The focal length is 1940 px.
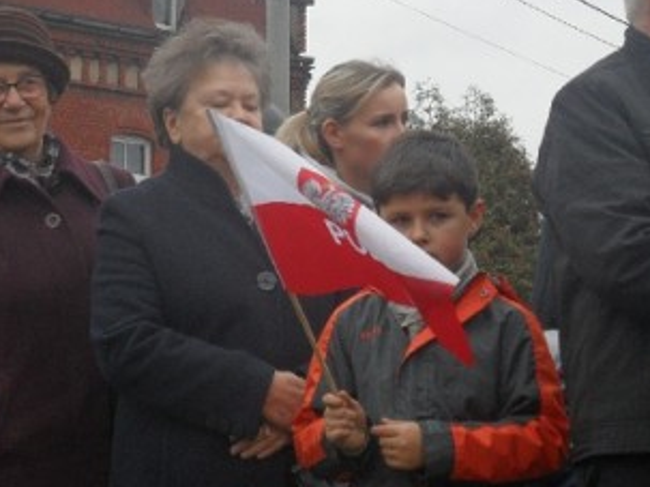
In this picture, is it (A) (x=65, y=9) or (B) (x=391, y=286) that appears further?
(A) (x=65, y=9)

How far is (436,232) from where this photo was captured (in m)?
4.48

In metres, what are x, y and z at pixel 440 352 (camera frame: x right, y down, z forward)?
(0.26, 0.24, 4.34)

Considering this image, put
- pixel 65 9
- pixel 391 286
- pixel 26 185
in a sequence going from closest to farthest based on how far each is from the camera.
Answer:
pixel 391 286 < pixel 26 185 < pixel 65 9

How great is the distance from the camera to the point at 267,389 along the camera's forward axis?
450cm

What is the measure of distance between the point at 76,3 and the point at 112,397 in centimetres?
2653

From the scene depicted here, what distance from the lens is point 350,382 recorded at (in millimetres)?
4460

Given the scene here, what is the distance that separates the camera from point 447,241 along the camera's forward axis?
4.47m

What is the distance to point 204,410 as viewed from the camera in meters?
4.52

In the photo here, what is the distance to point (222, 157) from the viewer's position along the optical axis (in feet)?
16.2

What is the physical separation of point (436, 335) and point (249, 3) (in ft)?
97.9

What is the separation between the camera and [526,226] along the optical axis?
3722cm

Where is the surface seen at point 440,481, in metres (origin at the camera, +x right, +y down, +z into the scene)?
(0.25, 0.51, 4.18)

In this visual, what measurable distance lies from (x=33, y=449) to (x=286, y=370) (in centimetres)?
68

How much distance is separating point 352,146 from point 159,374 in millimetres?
1233

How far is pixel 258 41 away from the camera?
5.06 m

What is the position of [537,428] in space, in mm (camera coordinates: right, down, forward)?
(462, 401, 4228)

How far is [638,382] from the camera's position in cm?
417

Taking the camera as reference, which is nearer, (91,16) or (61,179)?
(61,179)

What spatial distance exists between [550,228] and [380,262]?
58 cm

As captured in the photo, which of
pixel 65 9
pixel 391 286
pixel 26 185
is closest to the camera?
pixel 391 286

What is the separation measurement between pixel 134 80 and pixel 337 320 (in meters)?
27.3
